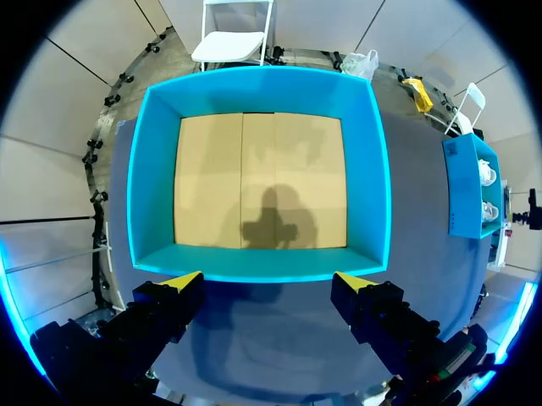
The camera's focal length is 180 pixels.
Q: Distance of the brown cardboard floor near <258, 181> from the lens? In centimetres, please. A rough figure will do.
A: About 34 cm
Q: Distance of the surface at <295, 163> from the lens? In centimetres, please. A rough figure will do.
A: About 34 cm
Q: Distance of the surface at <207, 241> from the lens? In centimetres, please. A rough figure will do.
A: About 34 cm
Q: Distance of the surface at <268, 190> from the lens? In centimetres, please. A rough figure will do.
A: About 34 cm
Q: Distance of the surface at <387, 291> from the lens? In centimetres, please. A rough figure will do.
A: About 6 cm
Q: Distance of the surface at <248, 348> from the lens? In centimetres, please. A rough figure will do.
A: About 34 cm
